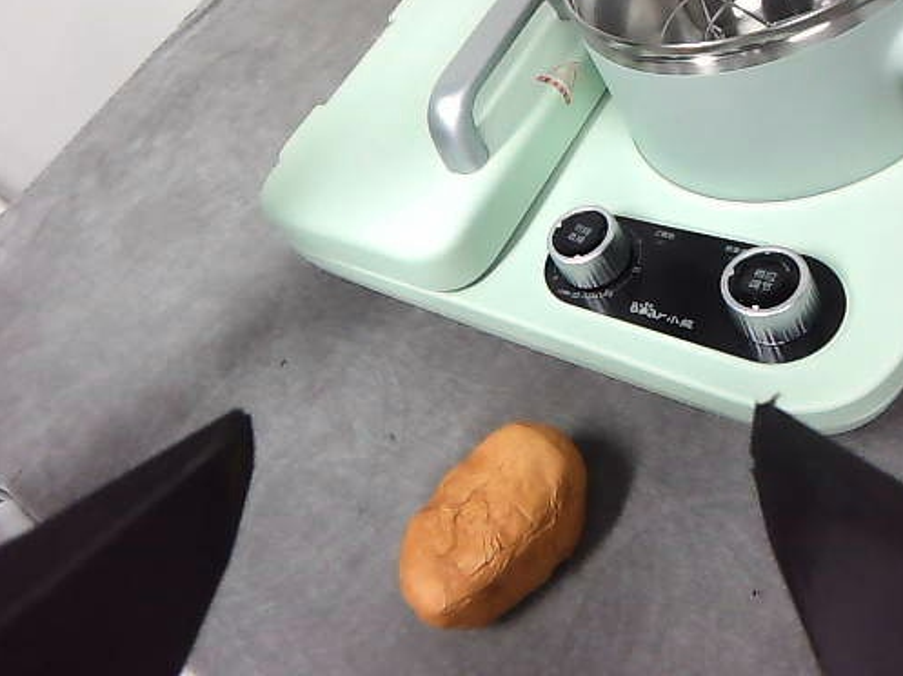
How wide do my fingers need to spread to hold the potato at column 500, row 520? Tell me briefly.
=> 59mm or so.
Longest visible extent of the potato at column 500, row 520? Tell me briefly.
=> Around 92mm long.
